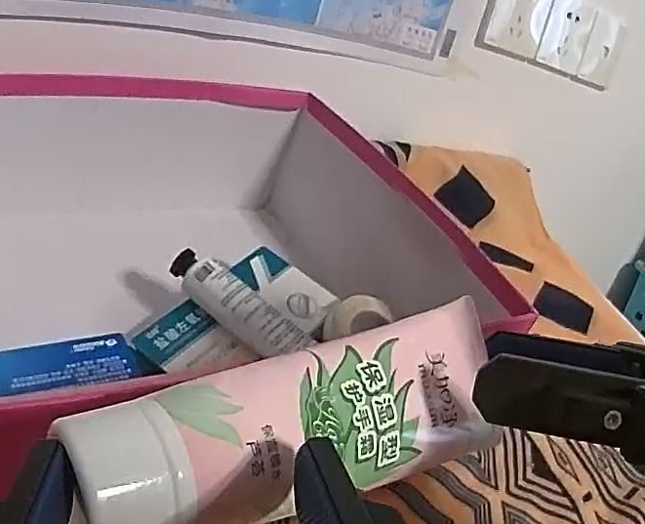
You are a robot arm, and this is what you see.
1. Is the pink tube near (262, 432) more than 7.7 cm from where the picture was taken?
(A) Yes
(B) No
(A) Yes
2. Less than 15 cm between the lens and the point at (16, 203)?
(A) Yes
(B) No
(B) No
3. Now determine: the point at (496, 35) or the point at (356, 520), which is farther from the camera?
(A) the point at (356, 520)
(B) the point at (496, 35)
(B) the point at (496, 35)
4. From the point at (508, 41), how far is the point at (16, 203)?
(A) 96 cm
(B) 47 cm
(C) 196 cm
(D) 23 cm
(B) 47 cm
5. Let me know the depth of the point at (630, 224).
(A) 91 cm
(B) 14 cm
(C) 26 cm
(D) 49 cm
(A) 91 cm
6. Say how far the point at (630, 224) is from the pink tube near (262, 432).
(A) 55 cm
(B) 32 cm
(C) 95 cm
(C) 95 cm
